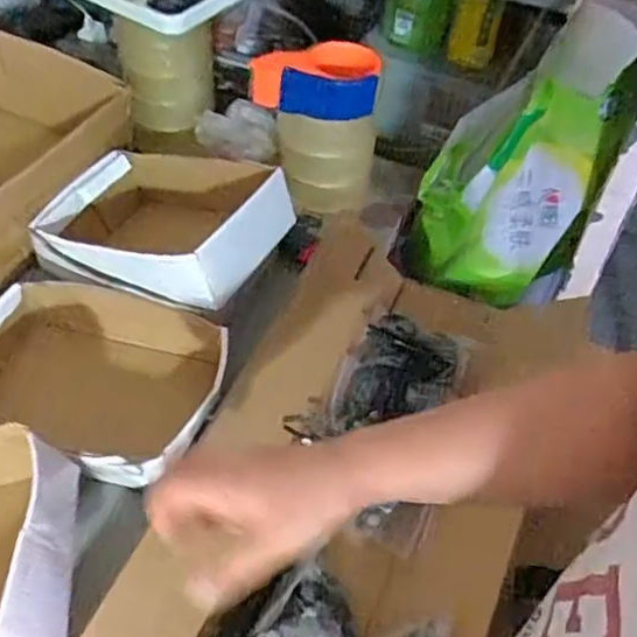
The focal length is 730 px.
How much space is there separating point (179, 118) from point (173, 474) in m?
0.618

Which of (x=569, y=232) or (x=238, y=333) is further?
(x=569, y=232)

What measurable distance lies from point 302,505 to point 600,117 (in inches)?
21.73

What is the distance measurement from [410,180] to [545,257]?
0.193m

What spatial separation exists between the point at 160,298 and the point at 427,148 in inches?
20.98

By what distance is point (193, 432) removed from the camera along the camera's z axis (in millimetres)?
622

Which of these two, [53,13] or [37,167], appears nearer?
[37,167]

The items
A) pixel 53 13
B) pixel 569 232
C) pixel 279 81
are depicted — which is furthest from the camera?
pixel 53 13

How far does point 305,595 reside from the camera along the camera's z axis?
1.903 feet

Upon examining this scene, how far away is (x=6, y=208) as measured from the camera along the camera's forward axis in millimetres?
698

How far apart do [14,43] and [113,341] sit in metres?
0.454

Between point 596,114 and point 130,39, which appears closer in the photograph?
point 596,114

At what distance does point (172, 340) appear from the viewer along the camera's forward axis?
73.3 centimetres

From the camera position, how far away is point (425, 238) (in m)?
0.870

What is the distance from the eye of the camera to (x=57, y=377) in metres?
0.756

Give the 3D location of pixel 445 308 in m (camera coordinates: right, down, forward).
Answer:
(0.141, -0.012, 0.827)

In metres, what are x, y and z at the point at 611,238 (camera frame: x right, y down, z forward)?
(0.344, -0.095, 0.880)

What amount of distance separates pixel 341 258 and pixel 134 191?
249 millimetres

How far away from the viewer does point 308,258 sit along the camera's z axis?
812 mm

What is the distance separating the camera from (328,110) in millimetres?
813

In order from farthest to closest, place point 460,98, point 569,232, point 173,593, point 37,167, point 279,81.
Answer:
point 460,98, point 569,232, point 279,81, point 37,167, point 173,593

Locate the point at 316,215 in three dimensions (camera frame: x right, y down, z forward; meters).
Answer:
(-0.003, -0.125, 0.880)

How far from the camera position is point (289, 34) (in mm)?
1170
